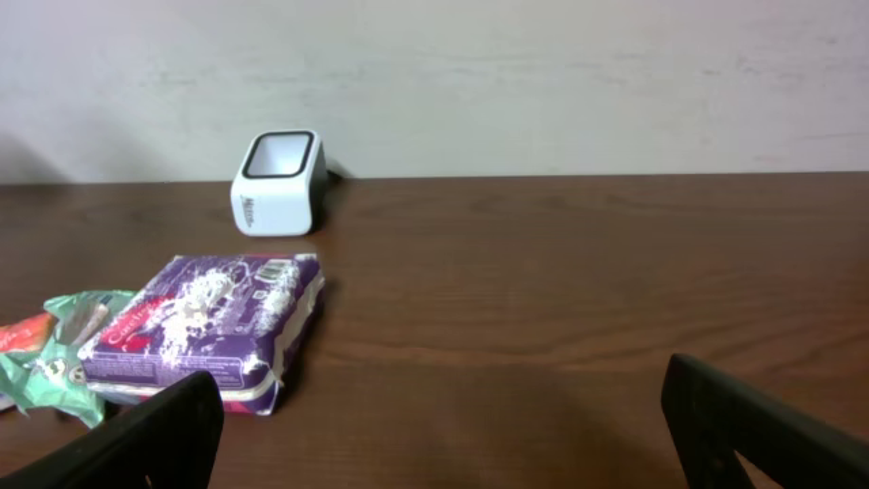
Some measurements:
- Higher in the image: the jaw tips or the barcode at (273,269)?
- the barcode at (273,269)
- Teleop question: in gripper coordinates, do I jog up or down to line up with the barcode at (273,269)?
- down
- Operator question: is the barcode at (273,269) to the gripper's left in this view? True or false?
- true
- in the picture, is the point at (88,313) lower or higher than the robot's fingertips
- higher
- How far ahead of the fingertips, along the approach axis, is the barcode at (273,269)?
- 226 millimetres
